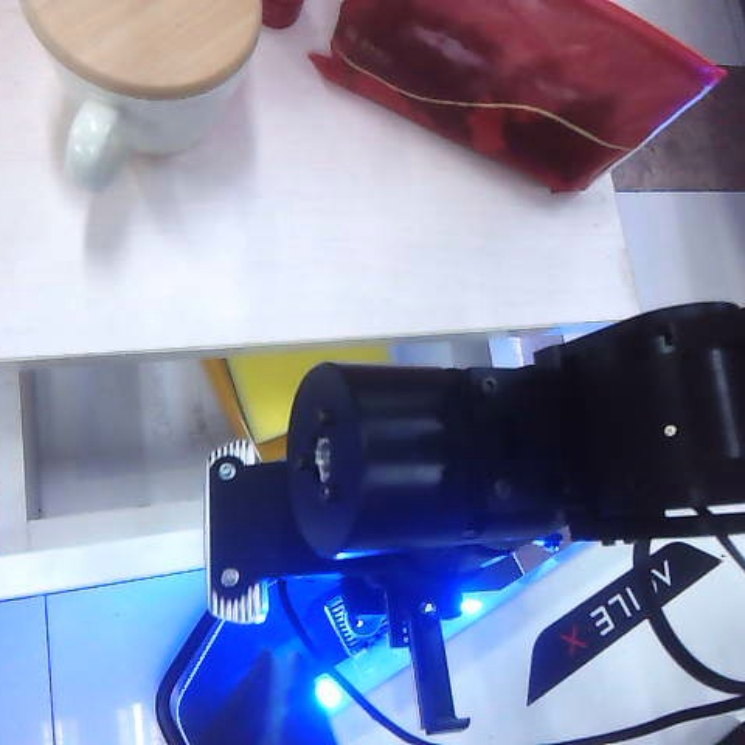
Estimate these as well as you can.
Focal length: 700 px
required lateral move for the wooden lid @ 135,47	left
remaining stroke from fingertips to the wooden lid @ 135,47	0.27 m
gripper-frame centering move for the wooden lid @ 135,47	left 0.09 m, up 0.05 m
